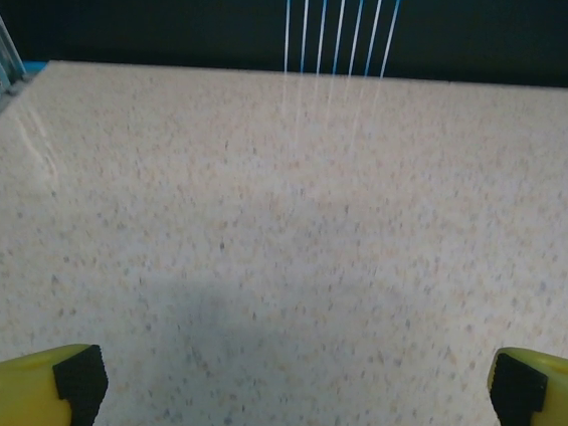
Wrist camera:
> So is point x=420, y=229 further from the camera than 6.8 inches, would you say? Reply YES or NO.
YES
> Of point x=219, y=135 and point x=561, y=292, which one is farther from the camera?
point x=219, y=135
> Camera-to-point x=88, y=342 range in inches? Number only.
8.4
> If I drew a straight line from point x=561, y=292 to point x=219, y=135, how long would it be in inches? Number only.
11.2
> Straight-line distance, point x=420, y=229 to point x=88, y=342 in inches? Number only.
8.8
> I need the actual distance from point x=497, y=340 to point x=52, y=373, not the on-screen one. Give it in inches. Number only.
8.9
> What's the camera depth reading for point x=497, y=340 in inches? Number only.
8.7
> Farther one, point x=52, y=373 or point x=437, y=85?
point x=437, y=85
